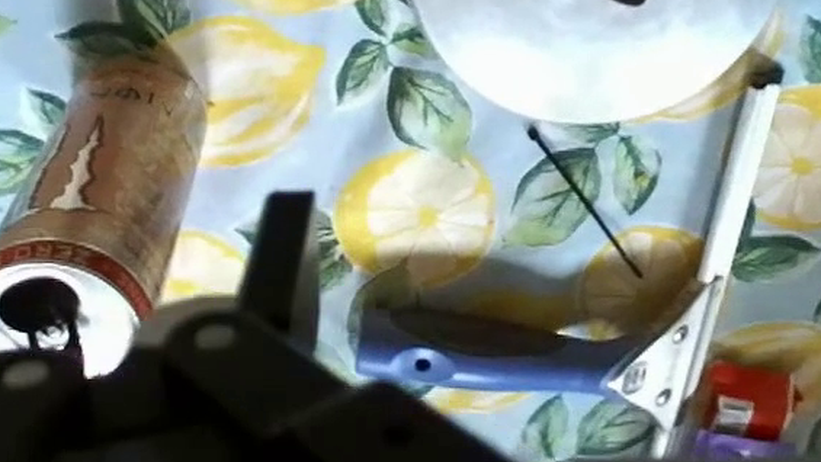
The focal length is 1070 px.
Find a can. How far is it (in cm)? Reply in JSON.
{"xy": [95, 214], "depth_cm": 32.7}
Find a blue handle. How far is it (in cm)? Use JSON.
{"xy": [432, 347], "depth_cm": 48.3}
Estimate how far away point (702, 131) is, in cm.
47.6
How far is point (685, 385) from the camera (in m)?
0.523
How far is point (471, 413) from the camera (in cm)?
54.0
